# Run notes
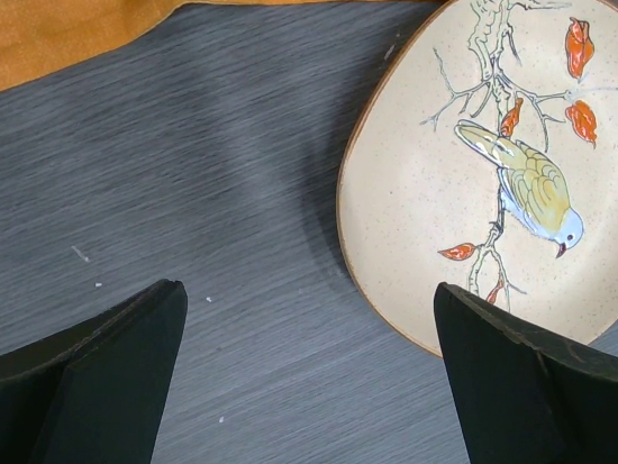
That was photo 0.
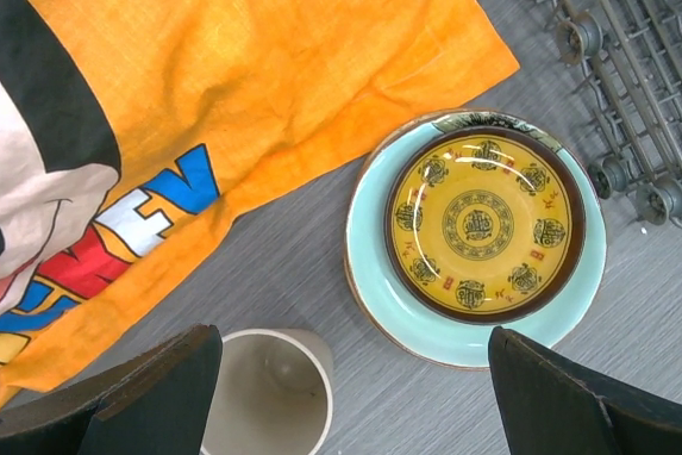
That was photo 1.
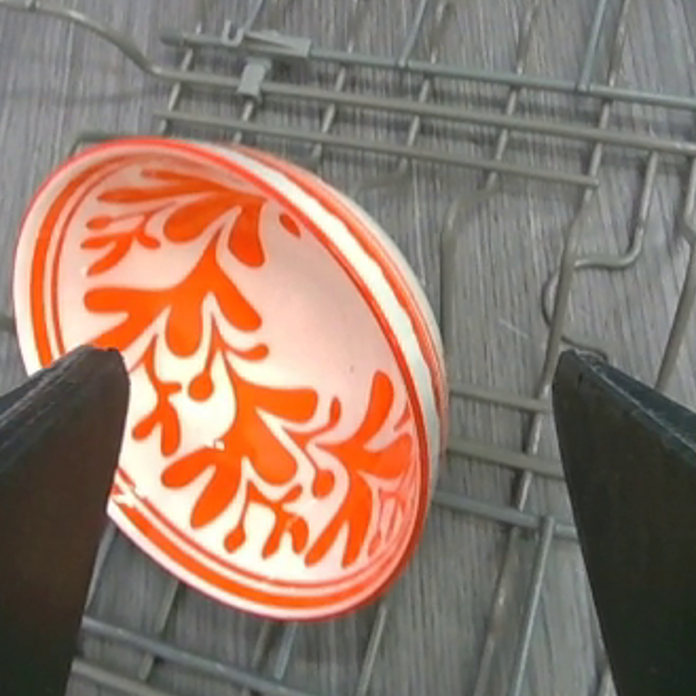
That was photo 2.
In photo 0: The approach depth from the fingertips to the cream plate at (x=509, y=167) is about ten centimetres.
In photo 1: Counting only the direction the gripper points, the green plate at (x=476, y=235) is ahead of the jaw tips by eighteen centimetres.
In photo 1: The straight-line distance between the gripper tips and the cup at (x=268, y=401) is twenty-four centimetres.
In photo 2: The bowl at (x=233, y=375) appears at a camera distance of twenty-three centimetres.
